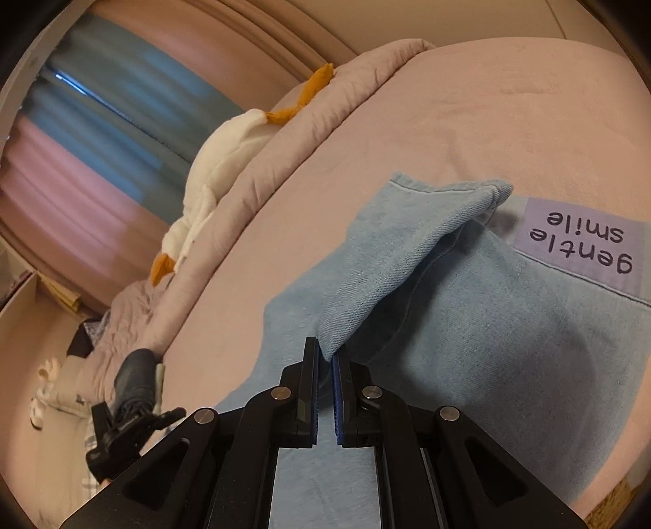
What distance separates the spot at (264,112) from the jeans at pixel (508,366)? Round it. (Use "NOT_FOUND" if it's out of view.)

79 centimetres

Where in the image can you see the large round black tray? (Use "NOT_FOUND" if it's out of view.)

NOT_FOUND

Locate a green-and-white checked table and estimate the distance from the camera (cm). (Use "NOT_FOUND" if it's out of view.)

NOT_FOUND

